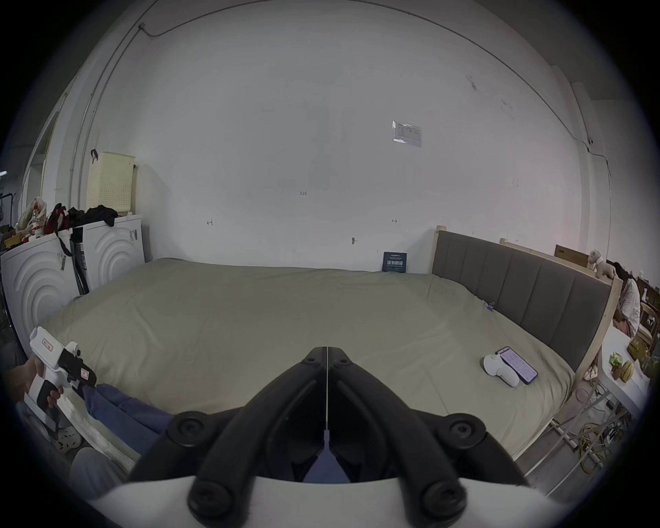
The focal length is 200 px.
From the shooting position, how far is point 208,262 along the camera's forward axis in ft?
3.967

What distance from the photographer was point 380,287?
36.83 inches

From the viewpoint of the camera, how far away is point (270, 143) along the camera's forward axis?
3.446 ft

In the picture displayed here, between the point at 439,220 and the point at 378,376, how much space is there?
1.243 metres

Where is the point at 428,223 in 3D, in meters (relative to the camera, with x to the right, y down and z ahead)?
(0.700, -0.288, 1.260)

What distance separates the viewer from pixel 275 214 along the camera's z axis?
1171 mm

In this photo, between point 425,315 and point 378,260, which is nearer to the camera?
point 425,315

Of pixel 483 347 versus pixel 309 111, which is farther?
pixel 309 111

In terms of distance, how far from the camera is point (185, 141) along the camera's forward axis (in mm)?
969

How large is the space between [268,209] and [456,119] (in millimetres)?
1611

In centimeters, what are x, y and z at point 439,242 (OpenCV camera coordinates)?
(73.3, -14.8, 117.9)

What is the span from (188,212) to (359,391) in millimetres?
1509

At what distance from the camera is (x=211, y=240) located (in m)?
1.176

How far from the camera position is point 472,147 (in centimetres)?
111.8

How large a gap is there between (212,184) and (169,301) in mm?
853

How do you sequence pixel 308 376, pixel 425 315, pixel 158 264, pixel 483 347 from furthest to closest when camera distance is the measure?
pixel 158 264
pixel 425 315
pixel 483 347
pixel 308 376

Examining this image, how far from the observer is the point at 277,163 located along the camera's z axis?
109.1 centimetres

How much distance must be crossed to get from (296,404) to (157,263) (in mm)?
1461

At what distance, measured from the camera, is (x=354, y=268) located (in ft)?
4.276

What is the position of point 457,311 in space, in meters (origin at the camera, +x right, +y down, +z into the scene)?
(0.512, 0.191, 0.667)

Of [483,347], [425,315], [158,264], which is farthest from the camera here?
[158,264]

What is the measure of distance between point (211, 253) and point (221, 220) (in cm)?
24.6

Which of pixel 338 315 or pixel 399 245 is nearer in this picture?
pixel 338 315
